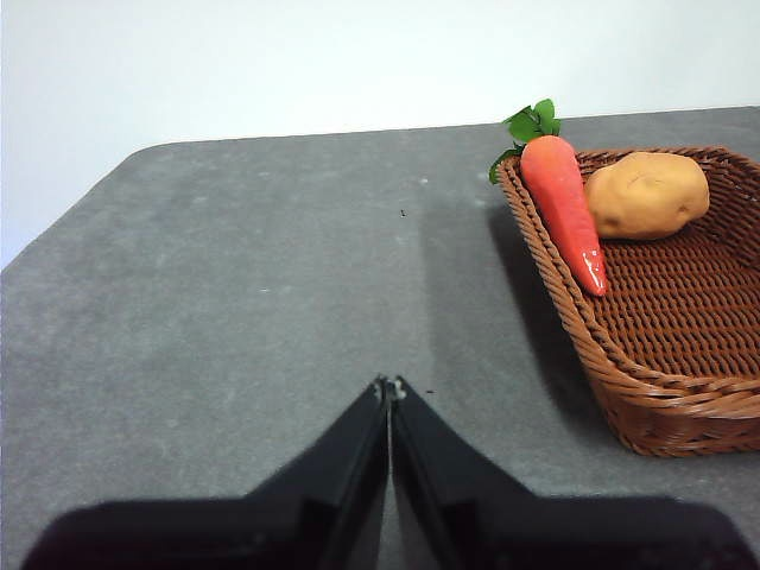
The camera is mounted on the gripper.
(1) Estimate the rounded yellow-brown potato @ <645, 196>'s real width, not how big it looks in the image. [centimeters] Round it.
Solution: 8 centimeters
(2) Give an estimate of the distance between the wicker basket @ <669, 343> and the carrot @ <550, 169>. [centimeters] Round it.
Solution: 15 centimeters
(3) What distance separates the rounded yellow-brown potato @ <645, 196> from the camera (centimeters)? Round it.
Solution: 38 centimeters
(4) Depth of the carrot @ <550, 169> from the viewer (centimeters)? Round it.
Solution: 39 centimeters
